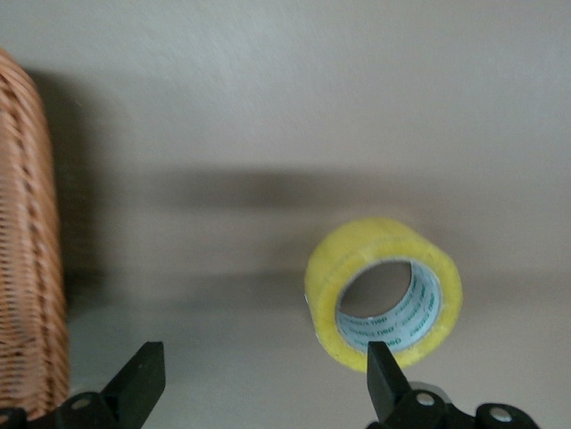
Input: Assuming the tape at (415, 326) stays put, should the brown basket at (20, 131) be carried down or up in the picture to reach it?
Output: Down.
Input: With the tape at (415, 326) as the goal, is the required motion of the brown basket at (20, 131) to the left or to the right in the image?
Output: Right.
Input: Does sliding the tape at (415, 326) across to the brown basket at (20, 131) bring it closer to the camera or take it farther from the camera?
Output: Closer.
